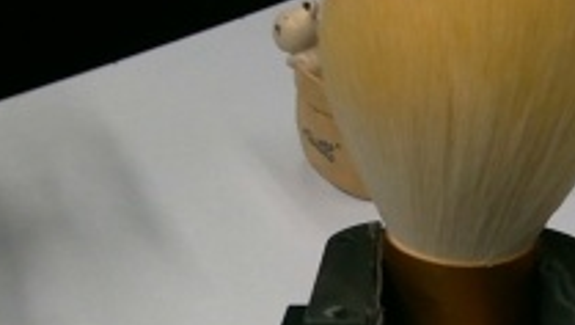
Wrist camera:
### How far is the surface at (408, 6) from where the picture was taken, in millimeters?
around 60 mm

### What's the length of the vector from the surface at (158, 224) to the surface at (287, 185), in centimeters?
around 8.2 cm

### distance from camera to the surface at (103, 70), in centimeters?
around 57.5 cm

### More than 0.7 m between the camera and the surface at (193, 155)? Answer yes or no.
no

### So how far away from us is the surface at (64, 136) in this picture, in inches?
around 19.4 in

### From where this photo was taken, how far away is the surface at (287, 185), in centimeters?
around 38.7 cm

